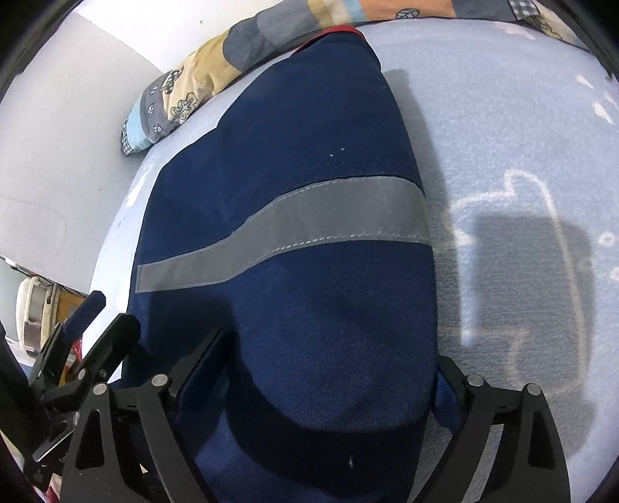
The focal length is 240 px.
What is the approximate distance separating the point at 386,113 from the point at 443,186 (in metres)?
0.056

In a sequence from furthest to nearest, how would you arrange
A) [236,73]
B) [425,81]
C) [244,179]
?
[236,73] > [425,81] > [244,179]

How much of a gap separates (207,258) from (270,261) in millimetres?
57

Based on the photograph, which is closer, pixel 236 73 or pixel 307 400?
pixel 307 400

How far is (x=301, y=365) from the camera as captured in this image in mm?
72

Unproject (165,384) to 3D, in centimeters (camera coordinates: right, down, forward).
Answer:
(-5.0, 4.1, 6.1)

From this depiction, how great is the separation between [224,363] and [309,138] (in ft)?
0.355

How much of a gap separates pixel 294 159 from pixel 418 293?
7.6 centimetres

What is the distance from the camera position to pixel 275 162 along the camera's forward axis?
0.106 meters

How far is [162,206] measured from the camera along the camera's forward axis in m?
0.170

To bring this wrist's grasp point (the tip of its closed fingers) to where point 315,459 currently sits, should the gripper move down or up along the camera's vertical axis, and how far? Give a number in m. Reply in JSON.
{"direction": "down", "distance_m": 0.028}

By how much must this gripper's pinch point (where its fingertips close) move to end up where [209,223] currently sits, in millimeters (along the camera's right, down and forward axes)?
(-65, -62, 6)

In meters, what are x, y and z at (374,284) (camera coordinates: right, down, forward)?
(0.019, 0.007, 0.075)

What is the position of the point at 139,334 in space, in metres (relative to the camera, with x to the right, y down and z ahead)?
(-0.103, 0.041, 0.107)

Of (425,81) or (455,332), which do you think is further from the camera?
(425,81)

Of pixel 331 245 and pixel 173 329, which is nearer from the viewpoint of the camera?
pixel 331 245

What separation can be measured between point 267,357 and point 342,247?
4.8 cm

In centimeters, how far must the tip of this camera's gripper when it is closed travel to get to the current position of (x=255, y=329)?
4.7

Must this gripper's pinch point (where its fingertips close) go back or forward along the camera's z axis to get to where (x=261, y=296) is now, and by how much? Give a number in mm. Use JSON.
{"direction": "back", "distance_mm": 37}

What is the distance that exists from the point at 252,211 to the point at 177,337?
9.1 cm

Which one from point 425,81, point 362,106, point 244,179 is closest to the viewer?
point 362,106

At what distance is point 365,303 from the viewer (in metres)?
0.073

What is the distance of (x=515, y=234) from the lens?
0.296ft

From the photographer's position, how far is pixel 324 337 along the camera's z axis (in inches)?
2.83

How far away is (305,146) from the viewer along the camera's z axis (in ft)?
0.324

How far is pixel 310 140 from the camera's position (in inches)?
3.85

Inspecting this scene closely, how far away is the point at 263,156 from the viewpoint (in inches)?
4.43
